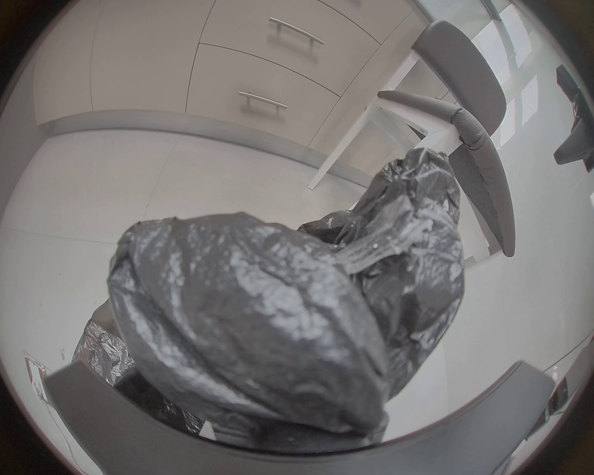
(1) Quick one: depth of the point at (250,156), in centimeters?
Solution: 56.5 centimeters
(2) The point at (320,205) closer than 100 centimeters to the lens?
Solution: Yes
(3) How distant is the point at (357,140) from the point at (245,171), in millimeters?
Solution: 461 millimeters
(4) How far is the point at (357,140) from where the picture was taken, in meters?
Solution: 0.571 meters
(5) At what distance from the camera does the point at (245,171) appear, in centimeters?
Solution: 51.6 centimeters
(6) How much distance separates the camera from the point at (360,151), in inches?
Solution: 24.5 inches
